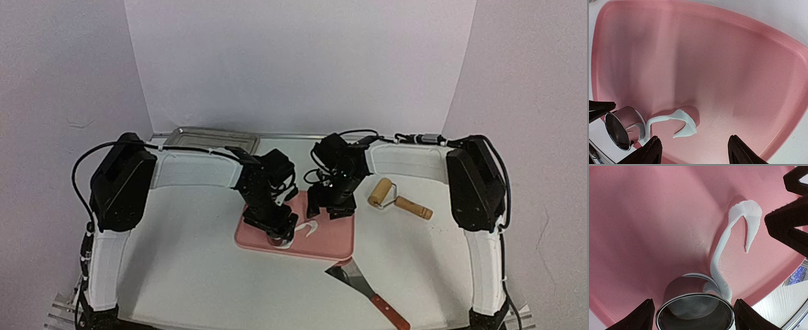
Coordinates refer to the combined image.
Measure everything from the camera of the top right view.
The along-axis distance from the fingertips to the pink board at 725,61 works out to 4 cm.
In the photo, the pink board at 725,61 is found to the right of the gripper.
